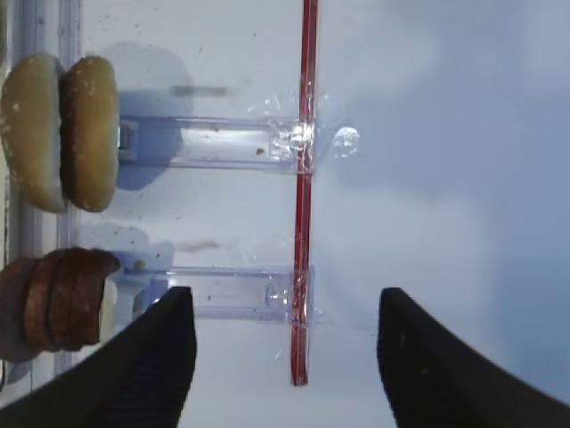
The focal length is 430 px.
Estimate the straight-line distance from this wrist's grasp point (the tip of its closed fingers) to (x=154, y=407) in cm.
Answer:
4.1

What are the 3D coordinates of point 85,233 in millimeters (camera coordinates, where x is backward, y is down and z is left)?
(-311, 23, 144)

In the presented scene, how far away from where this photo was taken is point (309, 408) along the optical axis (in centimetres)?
31.5

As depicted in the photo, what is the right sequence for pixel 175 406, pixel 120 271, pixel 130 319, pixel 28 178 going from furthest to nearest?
pixel 120 271 → pixel 130 319 → pixel 28 178 → pixel 175 406

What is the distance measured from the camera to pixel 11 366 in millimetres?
299

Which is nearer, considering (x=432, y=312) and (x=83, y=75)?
(x=83, y=75)

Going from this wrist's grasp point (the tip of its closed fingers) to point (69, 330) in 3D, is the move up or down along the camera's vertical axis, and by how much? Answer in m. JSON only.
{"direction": "down", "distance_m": 0.043}

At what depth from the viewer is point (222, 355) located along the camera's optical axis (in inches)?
12.35

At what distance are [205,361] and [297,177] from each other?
14.7cm

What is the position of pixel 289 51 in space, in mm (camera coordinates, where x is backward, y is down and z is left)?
(-307, -105, -2)

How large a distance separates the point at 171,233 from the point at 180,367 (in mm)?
214

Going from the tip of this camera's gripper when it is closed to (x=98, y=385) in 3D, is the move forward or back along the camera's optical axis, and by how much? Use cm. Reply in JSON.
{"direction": "back", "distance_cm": 4.7}

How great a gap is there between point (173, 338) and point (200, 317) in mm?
223

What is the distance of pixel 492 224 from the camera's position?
312mm

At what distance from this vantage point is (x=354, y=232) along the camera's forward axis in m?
0.312

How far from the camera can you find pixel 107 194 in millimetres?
243

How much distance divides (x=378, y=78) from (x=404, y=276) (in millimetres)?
143

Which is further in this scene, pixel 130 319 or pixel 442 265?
pixel 442 265

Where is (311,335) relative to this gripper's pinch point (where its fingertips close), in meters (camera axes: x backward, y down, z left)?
(-0.194, 0.064, -0.017)

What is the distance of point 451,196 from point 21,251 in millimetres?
302

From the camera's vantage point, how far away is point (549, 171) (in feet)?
1.020

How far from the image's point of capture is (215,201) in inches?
12.22

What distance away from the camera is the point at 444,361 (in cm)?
8.1

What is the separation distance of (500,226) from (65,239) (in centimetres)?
30.9

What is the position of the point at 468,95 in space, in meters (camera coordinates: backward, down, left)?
(-0.309, -0.074, -0.127)

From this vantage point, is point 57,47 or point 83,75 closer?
point 83,75

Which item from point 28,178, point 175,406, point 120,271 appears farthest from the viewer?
point 120,271
